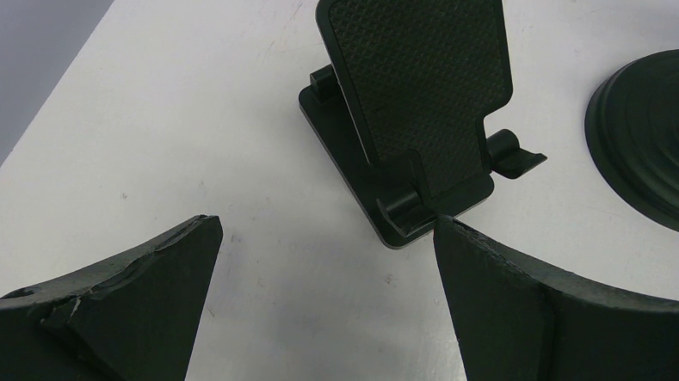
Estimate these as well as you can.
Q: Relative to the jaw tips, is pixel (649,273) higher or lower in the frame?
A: lower
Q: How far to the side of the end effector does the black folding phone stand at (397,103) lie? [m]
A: 0.028 m to the right
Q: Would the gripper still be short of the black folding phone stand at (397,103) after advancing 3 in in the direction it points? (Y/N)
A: N
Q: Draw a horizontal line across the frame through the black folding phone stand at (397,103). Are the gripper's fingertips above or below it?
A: below
